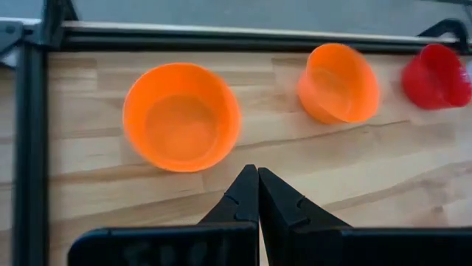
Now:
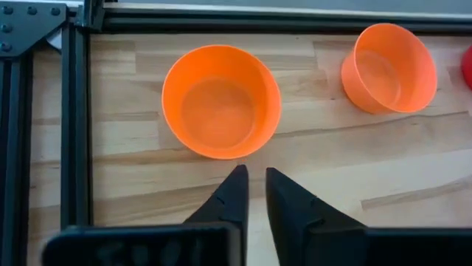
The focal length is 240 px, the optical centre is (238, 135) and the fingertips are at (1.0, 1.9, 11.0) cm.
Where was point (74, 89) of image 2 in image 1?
[30, 107]
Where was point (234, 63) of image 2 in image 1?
[196, 81]
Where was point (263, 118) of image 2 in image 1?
[225, 131]
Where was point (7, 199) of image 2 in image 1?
out of view
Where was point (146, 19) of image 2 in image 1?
[108, 38]
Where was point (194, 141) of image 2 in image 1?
[158, 156]
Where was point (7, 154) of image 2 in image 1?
out of view
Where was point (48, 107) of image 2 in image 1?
out of view
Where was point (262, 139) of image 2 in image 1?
[225, 151]
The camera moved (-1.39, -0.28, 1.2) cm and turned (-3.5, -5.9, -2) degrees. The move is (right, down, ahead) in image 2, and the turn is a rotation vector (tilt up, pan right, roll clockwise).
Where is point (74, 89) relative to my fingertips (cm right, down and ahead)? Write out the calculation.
Same point in image 1: (30, 107)
Lens distortion: small
Without the rotation = (30, 107) rotated by (3.5, 5.9, 2) degrees = (69, 88)
Shift in x = 69 - 74 = -5 px, too small to triangulate
Depth by eye ≈ 24.2 cm
Right of the camera ≈ -16.7 cm
Down from the camera ≈ -4.6 cm
Offset = (right, down, depth) - fingertips = (-16.7, -4.6, 24.2) - (1.0, 1.9, 11.0) = (-17.7, -6.5, 13.2) cm
Between the fingers? no
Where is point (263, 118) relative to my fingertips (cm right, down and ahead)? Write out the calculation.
Same point in image 1: (225, 131)
Lens distortion: small
Without the rotation = (225, 131) rotated by (3.5, 5.9, 2) degrees = (250, 116)
Shift in x = 250 - 263 = -13 px
Pixels from centre = 250 - 238 = 12 px
Depth = (focal length · move right - pixels from centre · move ahead) / shift = (240 · (-1.39) - 12 · 1.2) / (-13) = (-333.6 - 14.4) / (-13) = -348 / (-13) = 26.8 cm
Right of the camera = (x - centre x) · depth / focal length = (263 - 238) · 26.8 / 240 = 2.8 cm
Down from the camera = (y - centre y) · depth / focal length = (118 - 135) · 26.8 / 240 = -1.9 cm
Offset = (right, down, depth) - fingertips = (2.8, -1.9, 26.8) - (1.0, 1.9, 11.0) = (1.8, -3.8, 15.8) cm
Between the fingers? no
